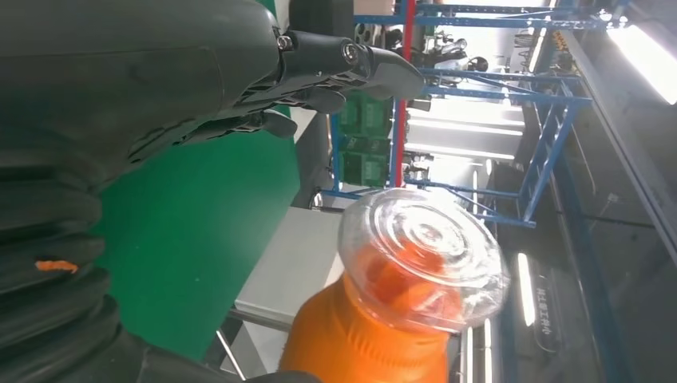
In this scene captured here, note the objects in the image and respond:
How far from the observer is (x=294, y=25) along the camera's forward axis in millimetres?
748
